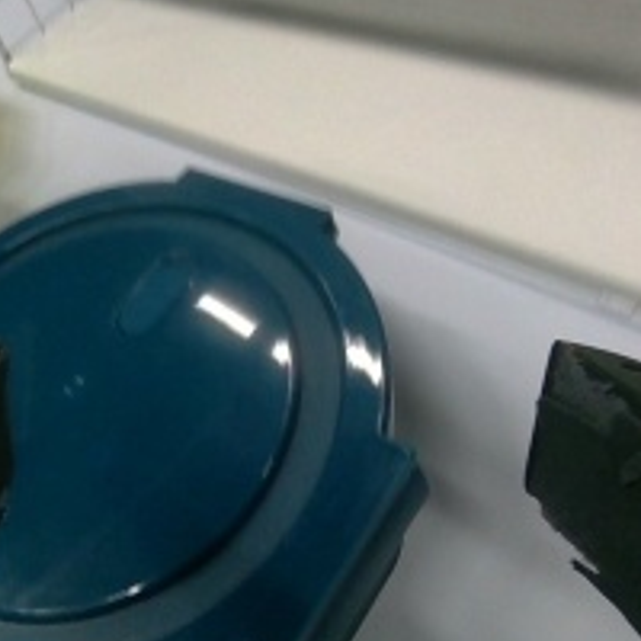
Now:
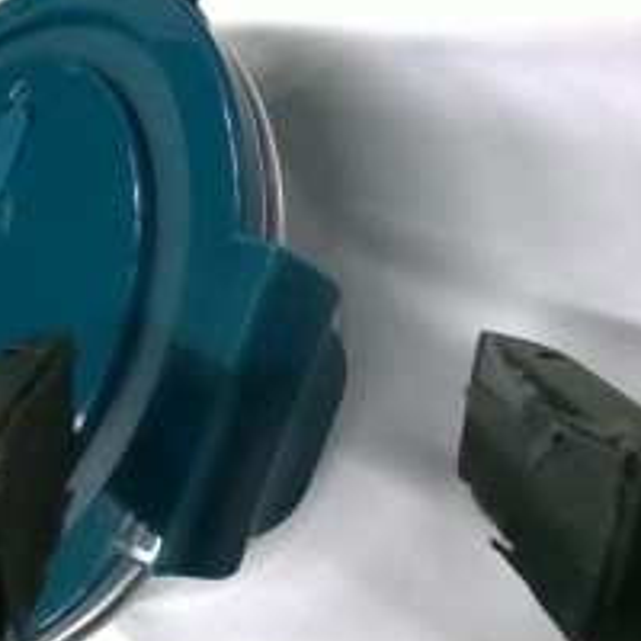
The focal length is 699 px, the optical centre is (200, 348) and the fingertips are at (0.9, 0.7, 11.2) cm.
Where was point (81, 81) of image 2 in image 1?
[240, 274]
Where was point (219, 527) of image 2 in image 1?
out of view
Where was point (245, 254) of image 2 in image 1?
[384, 448]
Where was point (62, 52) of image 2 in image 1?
[224, 244]
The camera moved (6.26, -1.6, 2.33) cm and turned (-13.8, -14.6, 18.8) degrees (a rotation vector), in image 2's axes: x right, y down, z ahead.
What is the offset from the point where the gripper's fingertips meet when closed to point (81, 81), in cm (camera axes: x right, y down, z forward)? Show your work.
Same point in image 1: (240, 274)
Lens distortion: small
Corrected for the turn = (240, 274) rotated by (13.8, 14.6, -18.8) degrees = (372, 49)
Shift in x = 372 - 81 = 291 px
Pixels from centre = 372 - 200 = 172 px
Depth = (focal length · move right - pixels from centre · move ahead) / shift = (699 · 6.26 - 172 · 2.33) / 291 = (4375.74 - 400.76) / 291 = 3974.98 / 291 = 13.7 cm
Right of the camera = (x - centre x) · depth / focal length = (81 - 200) · 13.7 / 699 = -2.3 cm
Down from the camera = (y - centre y) · depth / focal length = (81 - 348) · 13.7 / 699 = -5.2 cm
From the fingertips = (right, down, depth) - fingertips = (-2.3, -5.2, 13.7) - (0.9, 0.7, 11.2) = (-3.2, -5.9, 2.5) cm
If I closed now, would that point be between the fingertips? no
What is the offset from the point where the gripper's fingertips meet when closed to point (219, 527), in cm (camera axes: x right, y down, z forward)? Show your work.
Same point in image 1: out of view, so can't triangulate
Depth by eye ≈ 10.2 cm
Right of the camera = (x - centre x) · depth / focal length = (219 - 200) · 10.2 / 699 = 0.3 cm
Down from the camera = (y - centre y) · depth / focal length = (527 - 348) · 10.2 / 699 = 2.6 cm
From the fingertips = (right, down, depth) - fingertips = (0.3, 2.6, 10.2) - (0.9, 0.7, 11.2) = (-0.6, 1.9, -1.0) cm
If I closed now, would that point be between the fingertips? maybe
